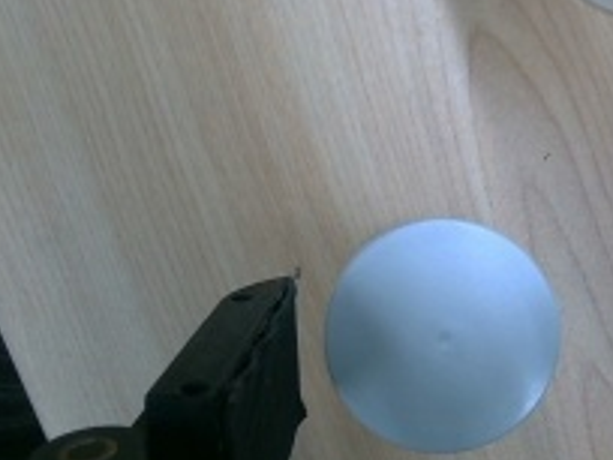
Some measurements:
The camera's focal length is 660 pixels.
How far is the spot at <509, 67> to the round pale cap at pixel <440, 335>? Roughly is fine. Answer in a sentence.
I'd say 8 cm.

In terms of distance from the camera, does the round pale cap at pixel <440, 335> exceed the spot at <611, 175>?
no

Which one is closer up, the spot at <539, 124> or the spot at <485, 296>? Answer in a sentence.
Pretty sure it's the spot at <485, 296>.

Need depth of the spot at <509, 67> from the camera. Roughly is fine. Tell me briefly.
Looks like 16 cm.

